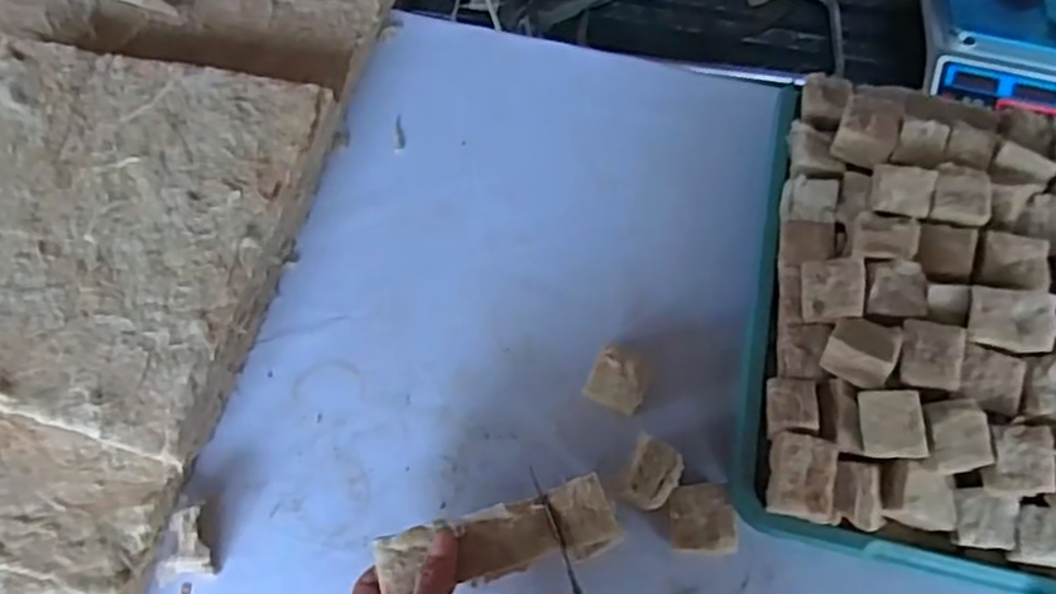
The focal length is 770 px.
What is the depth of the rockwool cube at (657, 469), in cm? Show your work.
Endpoints: (667, 442), (638, 510)
Actual size: about 4.8 cm
Size in pixels = sqrt((667 - 638)^2 + (510 - 442)^2) = 74 px
Distance = focal length * actual size / size in pixels = 770 * 4.8 / 74 = 49.9 cm
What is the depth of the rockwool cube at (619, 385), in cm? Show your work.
Endpoints: (632, 352), (605, 408)
Actual size: about 4.4 cm
Size in pixels = sqrt((632 - 605)^2 + (408 - 352)^2) = 62 px
Distance = focal length * actual size / size in pixels = 770 * 4.4 / 62 = 54.6 cm
